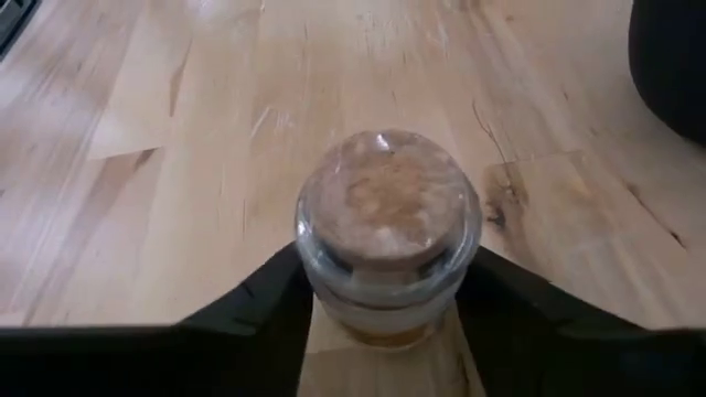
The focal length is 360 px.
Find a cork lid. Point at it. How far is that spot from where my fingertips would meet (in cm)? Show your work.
Where the fingertips would meet: pixel (385, 259), depth: about 10.9 cm
Cork lid: pixel (388, 183), depth: about 7.4 cm
Ahead = object depth - fingertip depth = 7.4 - 10.9 = -3.5 cm
Right of the fingertips: about -0.3 cm
Down from the fingertips: about -2.2 cm
Distance = sqrt(ahead^2 + right^2 + down^2) = sqrt((-3.5)^2 + (-0.3)^2 + (-2.2)^2) = 4.1 cm
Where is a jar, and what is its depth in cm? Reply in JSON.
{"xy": [388, 221], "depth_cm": 7.0}
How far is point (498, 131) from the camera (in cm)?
14.5
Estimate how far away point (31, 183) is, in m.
0.175
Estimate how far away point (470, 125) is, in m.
0.149
